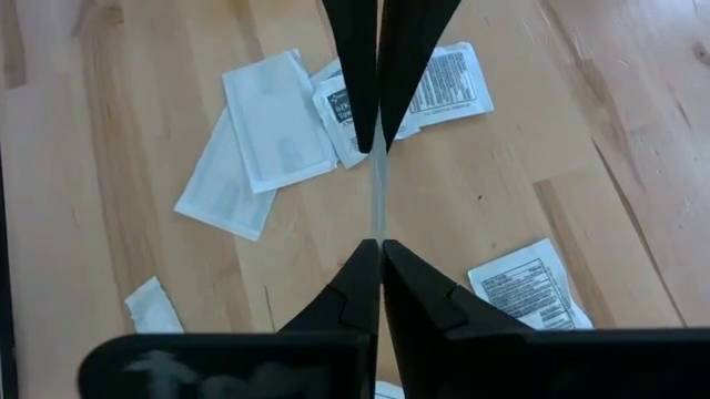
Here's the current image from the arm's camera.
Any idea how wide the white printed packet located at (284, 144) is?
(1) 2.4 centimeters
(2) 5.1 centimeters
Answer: (2) 5.1 centimeters
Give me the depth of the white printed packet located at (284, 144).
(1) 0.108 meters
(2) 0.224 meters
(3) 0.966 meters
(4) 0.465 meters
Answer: (2) 0.224 meters
